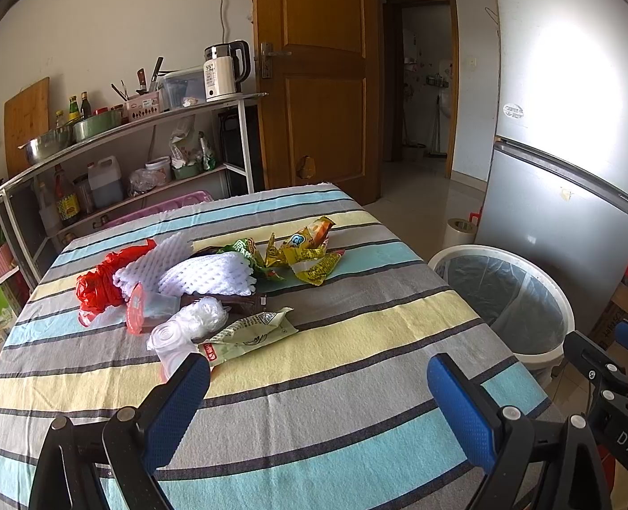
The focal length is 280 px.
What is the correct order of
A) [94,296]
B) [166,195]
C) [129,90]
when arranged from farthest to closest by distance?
[166,195] → [129,90] → [94,296]

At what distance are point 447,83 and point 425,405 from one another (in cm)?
400.4

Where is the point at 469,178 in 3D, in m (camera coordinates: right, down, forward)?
(1.437, -0.746, 2.196)

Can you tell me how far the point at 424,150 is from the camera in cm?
305.2

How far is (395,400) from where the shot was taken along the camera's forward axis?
15.7 cm

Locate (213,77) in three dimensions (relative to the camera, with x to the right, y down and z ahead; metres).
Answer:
(-0.368, -0.661, 0.809)

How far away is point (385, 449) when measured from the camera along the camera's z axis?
0.422ft

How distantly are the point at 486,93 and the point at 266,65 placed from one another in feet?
6.186

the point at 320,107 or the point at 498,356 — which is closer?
the point at 498,356

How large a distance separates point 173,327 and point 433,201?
1.954 m

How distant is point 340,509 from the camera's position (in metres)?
0.098

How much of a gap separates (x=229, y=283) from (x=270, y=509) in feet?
0.525

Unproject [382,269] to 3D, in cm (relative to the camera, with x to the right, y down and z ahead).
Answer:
(7.3, 1.5, 28.4)

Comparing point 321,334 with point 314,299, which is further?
point 314,299

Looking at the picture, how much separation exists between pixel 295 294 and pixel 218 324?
0.080 m

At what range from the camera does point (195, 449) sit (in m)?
0.129

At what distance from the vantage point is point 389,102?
2.540 meters

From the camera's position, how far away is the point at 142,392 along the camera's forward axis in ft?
0.531

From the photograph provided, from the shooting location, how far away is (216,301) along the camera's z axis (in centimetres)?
21.2

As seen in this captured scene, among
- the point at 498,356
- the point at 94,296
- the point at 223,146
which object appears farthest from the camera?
the point at 223,146

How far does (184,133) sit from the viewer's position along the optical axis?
3.266ft

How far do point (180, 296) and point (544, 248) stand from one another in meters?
0.792

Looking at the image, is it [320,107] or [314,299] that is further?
[320,107]
